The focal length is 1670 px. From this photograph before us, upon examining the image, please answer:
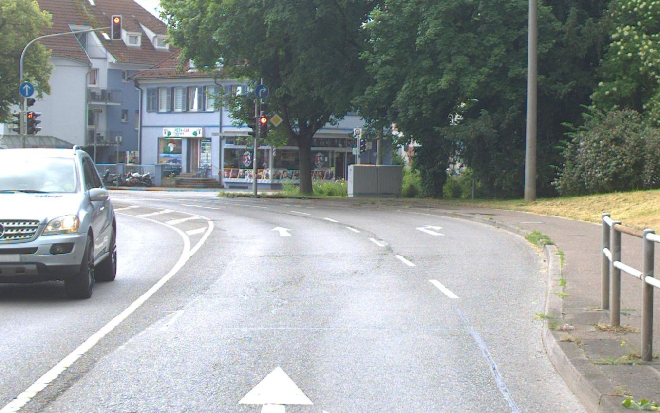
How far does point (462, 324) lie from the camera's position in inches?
630

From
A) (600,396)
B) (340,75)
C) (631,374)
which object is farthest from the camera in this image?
(340,75)

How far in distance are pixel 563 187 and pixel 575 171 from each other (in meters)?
3.58

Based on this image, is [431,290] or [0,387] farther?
[431,290]

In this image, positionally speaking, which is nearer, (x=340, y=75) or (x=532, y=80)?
(x=532, y=80)

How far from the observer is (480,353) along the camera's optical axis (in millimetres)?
13618

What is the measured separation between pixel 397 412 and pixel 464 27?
40.6 meters

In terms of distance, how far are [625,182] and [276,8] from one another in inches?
628

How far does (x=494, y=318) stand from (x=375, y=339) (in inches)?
88.0

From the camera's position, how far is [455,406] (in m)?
10.7

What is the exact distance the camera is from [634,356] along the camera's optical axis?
12.3 m

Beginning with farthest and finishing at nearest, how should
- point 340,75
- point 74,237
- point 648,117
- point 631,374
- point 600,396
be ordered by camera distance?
point 340,75 → point 648,117 → point 74,237 → point 631,374 → point 600,396

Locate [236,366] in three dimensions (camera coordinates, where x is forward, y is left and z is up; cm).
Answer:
(1268, 71, -121)

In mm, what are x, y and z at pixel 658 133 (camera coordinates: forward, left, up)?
(48032, -9447, 2072)

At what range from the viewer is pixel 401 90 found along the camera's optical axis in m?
54.0

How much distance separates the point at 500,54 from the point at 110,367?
130ft

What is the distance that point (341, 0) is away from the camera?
54.6 m

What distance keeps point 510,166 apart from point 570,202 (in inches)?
288

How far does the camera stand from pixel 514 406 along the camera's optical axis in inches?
419

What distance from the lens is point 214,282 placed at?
2173 centimetres

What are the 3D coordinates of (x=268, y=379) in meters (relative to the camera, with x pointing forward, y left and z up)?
(11.86, 0.44, -1.22)

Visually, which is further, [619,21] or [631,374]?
[619,21]

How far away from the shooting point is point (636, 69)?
51.3 m
